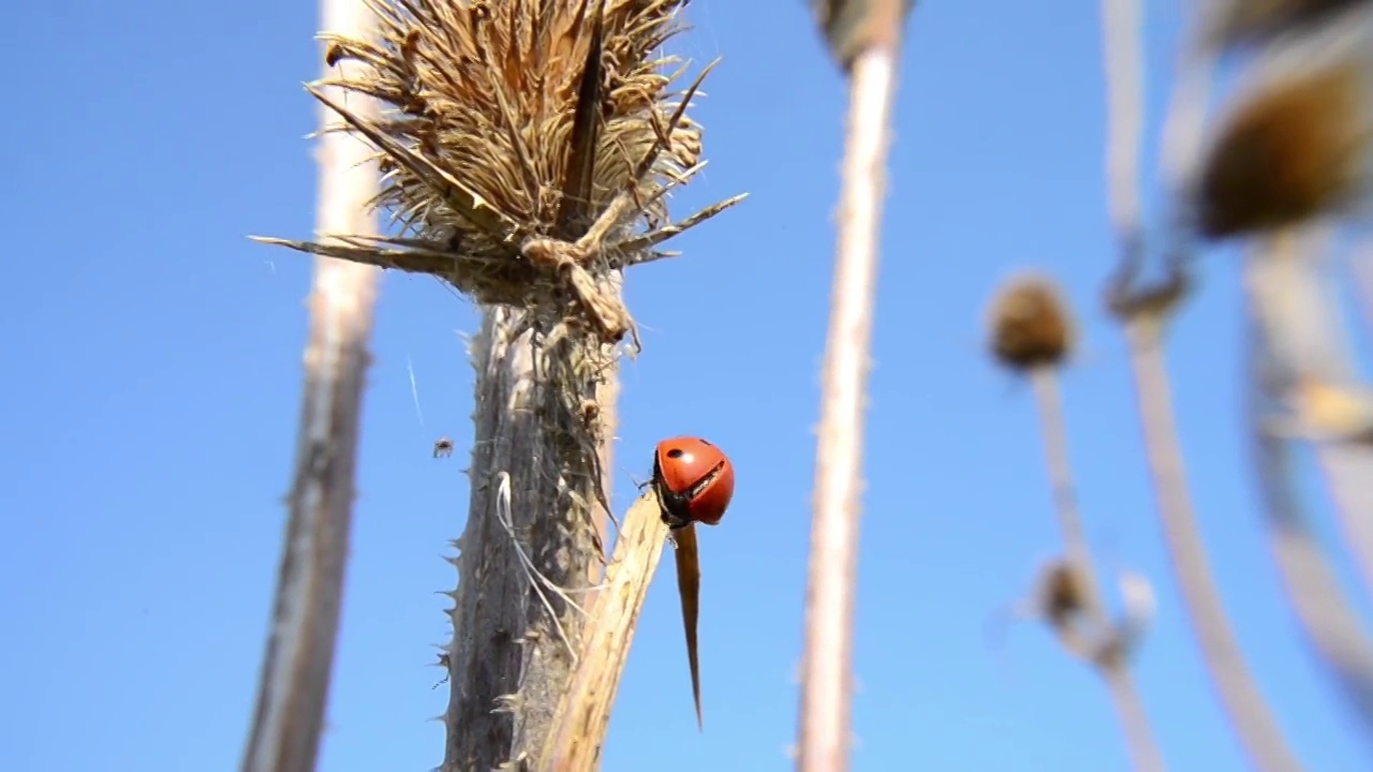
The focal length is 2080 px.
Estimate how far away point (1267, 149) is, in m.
0.31
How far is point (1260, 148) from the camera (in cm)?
31.1
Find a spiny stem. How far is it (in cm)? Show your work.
Position in the image: (842, 425)
Endpoints: (820, 771), (875, 45)
Size in the image = sqrt((875 - 820)**2 + (771 - 45)**2) = 728 px
Physical size ~ 12.0 cm
Distance from the camera = focal length * physical size / size in the image = 2080 * 12.0 / 728 = 34.3 cm
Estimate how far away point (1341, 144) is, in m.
0.31
